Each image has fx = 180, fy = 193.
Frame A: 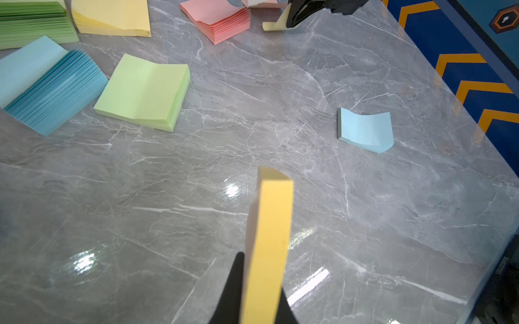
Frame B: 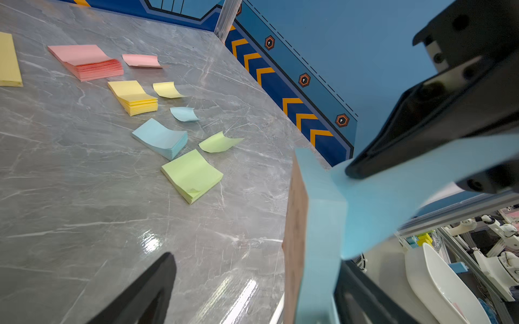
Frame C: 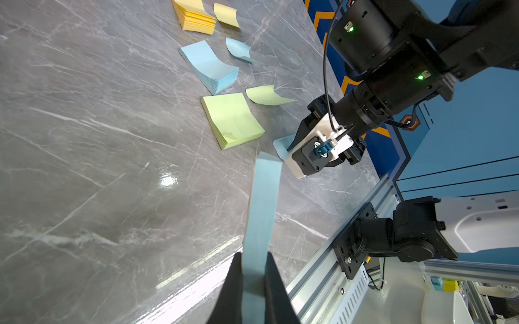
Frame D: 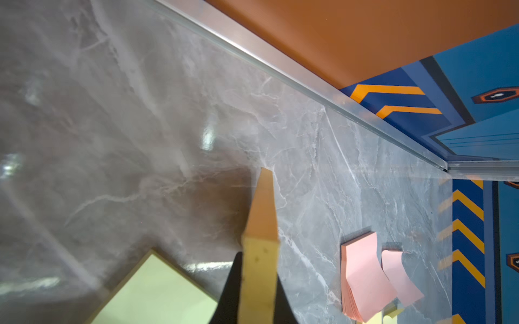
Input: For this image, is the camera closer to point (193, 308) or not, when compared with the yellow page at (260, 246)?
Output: No.
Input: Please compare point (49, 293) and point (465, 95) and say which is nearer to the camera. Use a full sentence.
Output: Between point (465, 95) and point (49, 293), the nearer to the camera turns out to be point (49, 293).
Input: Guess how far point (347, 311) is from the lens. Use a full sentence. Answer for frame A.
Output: The distance between the lens and point (347, 311) is 0.196 m.
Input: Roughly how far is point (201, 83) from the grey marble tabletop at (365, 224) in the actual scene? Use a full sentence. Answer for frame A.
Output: The actual distance between point (201, 83) and the grey marble tabletop at (365, 224) is close to 0.278 m.
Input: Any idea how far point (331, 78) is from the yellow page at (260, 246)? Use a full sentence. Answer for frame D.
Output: The distance separating point (331, 78) and the yellow page at (260, 246) is roughly 0.245 m.
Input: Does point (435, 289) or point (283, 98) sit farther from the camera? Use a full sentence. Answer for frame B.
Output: Between point (435, 289) and point (283, 98), the greater distance from the camera belongs to point (283, 98).
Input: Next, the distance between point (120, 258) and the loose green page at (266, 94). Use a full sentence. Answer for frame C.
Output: A straight line from point (120, 258) to the loose green page at (266, 94) would be 0.315 m long.
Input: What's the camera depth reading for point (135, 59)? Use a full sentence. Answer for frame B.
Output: Point (135, 59) appears at a camera distance of 0.403 m.
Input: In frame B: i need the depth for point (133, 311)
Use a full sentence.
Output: The estimated depth of point (133, 311) from the camera is 0.060 m.
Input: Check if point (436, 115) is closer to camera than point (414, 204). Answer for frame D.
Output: Yes.
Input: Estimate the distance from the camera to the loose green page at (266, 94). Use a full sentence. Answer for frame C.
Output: In camera coordinates, the loose green page at (266, 94) has a depth of 0.356 m.
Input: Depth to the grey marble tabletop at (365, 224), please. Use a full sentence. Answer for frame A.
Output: The range from the camera to the grey marble tabletop at (365, 224) is 0.240 m.
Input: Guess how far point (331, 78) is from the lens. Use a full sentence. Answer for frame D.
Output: The depth of point (331, 78) is 0.240 m.
